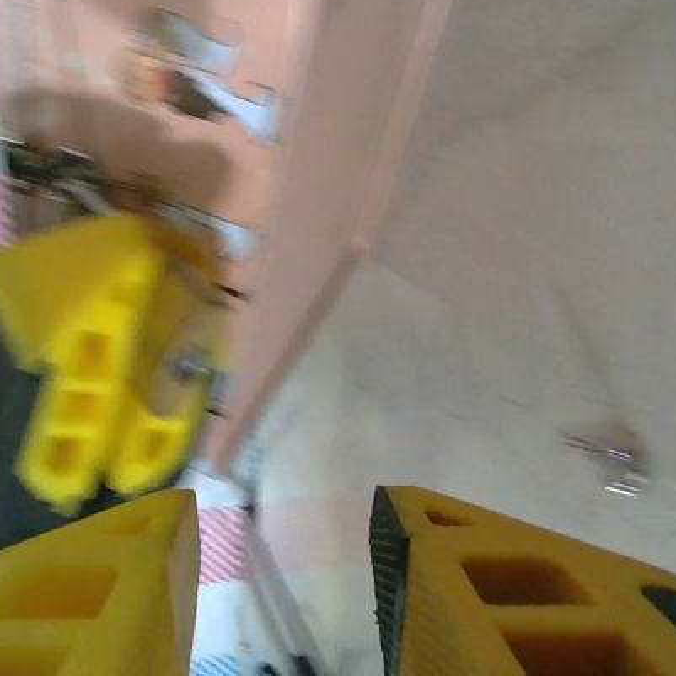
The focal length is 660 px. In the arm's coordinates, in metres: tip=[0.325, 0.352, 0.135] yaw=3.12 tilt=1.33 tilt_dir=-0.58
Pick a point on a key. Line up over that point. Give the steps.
Key: pixel (612, 457)
Spot straight below the gripper: right of the image
Error right in the image ≈ -0.074 m
Error up in the image ≈ -0.012 m
Image right, in the arm's axes = (cos(yaw), sin(yaw)) = (cos(3.12), sin(3.12)) = (-1.000, 0.022)
Image up, in the arm's axes = (-sin(yaw), cos(yaw)) = (-0.022, -1.000)
Move = error right × image right + error up × image up = -0.074 × (-1.000, 0.022) + (-0.012) × (-0.022, -1.000) = (0.074, 0.010) m
Target = tip + move = (0.325, 0.352) + (0.074, 0.010) = (0.399, 0.362) m
Distance to move = √(0.074² + 0.010²) = 0.075 m
Lined up already (within 0.02 m)? 0.075 ≥ 0.02, so no
